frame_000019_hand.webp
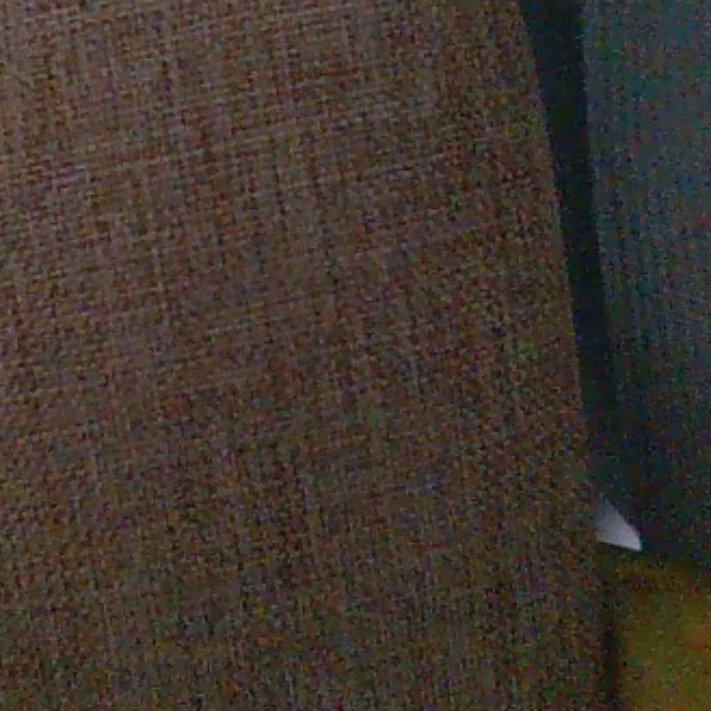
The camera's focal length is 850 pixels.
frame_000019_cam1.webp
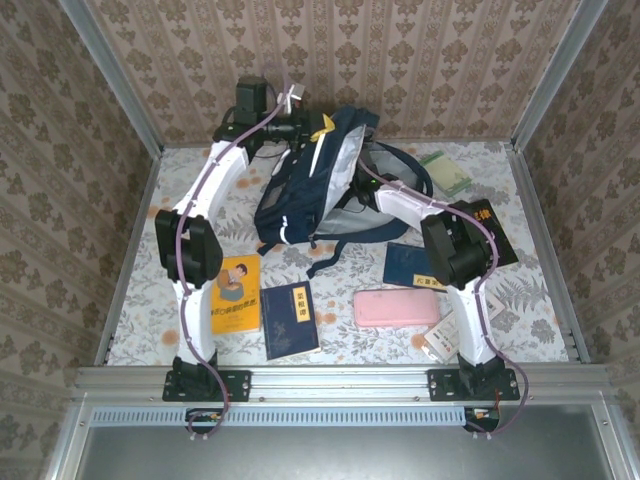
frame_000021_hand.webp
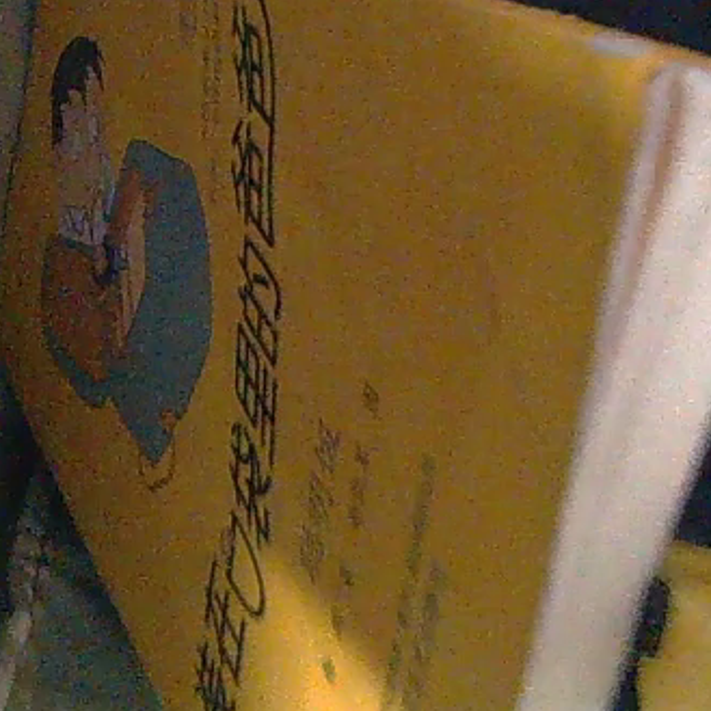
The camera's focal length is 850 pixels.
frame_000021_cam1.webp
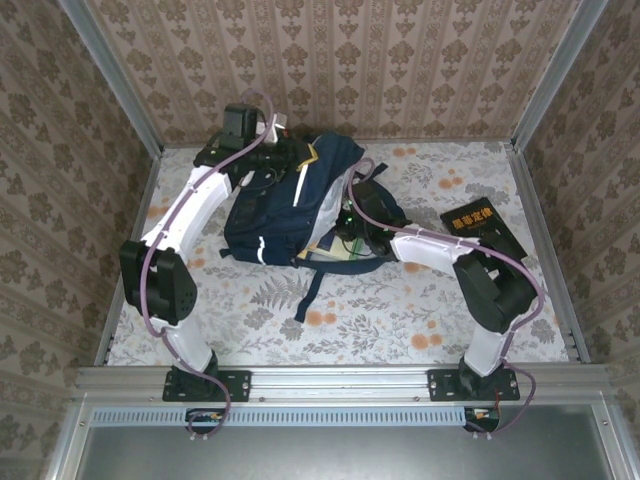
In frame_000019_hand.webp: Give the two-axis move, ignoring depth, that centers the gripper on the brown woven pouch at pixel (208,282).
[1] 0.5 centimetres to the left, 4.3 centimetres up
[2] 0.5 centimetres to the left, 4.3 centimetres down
1
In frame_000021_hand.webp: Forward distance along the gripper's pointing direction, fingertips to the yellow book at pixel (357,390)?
2.1 centimetres
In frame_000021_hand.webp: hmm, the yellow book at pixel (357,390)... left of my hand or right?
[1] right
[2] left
1
